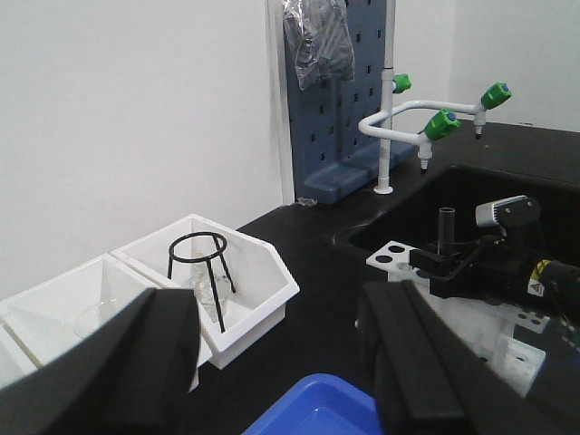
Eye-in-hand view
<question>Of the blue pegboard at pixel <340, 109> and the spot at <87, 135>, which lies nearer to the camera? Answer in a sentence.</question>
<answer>When the blue pegboard at pixel <340, 109> and the spot at <87, 135> are compared by distance to the camera, the closer is the spot at <87, 135>.</answer>
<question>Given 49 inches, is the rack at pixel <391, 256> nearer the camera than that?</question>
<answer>yes</answer>
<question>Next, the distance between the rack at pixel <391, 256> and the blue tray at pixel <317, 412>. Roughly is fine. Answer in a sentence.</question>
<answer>The rack at pixel <391, 256> and the blue tray at pixel <317, 412> are 9 inches apart.</answer>
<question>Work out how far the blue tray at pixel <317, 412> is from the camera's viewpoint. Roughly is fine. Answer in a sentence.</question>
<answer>The blue tray at pixel <317, 412> is at a depth of 20 inches.</answer>
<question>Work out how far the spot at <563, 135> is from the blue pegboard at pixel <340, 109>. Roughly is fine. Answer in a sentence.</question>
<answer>The straight-line distance between the spot at <563, 135> and the blue pegboard at pixel <340, 109> is 29 inches.</answer>
